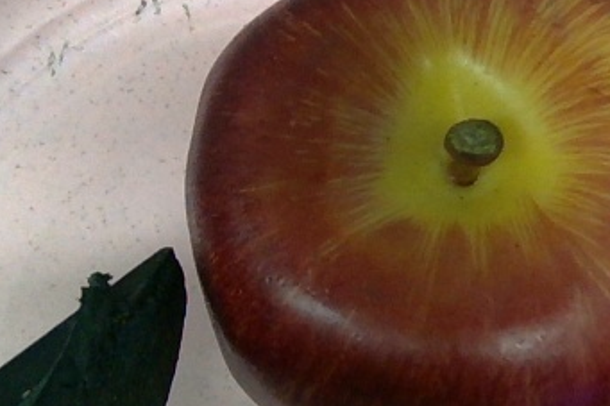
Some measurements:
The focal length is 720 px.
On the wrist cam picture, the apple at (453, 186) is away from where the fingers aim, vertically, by 2 centimetres up.
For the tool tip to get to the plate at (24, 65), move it 9 centimetres left, 1 centimetre up and 6 centimetres forward.
